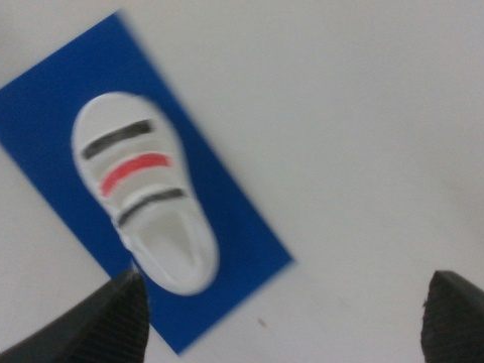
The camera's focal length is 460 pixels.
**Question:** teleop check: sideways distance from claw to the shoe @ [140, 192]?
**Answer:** For the shoe @ [140, 192]: 76 millimeters left.

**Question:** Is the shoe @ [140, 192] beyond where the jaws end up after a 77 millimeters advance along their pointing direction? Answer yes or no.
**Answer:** Yes.

